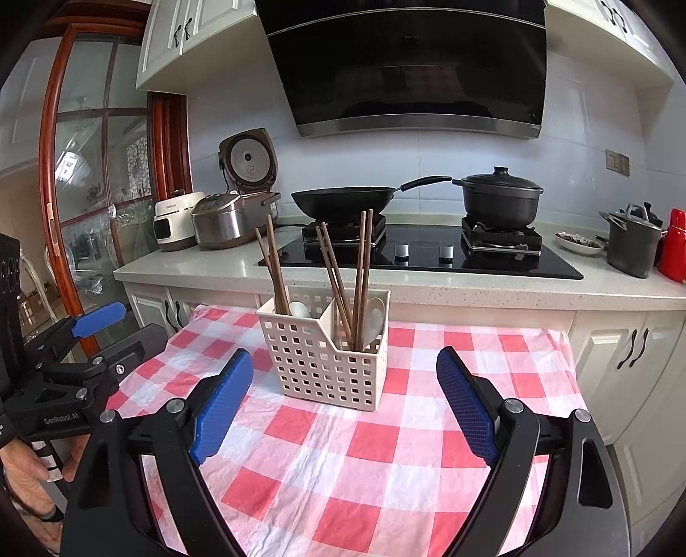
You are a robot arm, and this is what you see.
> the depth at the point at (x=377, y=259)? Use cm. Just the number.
60.3
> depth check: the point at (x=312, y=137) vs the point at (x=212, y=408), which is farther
point at (x=312, y=137)
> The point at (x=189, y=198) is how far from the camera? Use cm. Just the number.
92.1
